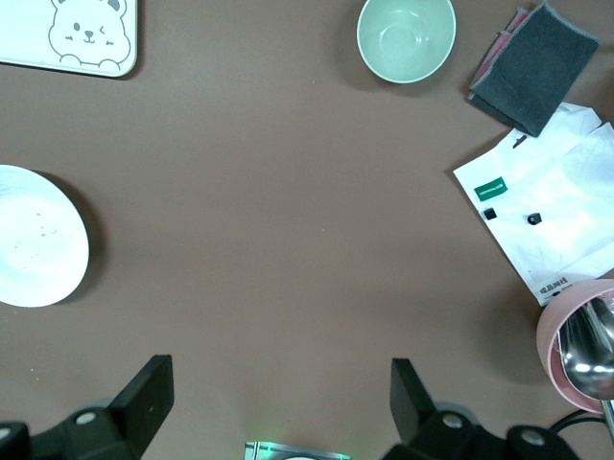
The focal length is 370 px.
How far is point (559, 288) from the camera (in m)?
0.571
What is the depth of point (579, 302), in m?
0.486
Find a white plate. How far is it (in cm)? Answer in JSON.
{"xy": [43, 237], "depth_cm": 58.7}
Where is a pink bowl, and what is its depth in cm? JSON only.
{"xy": [580, 292], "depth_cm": 51.0}
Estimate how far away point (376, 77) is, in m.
0.516
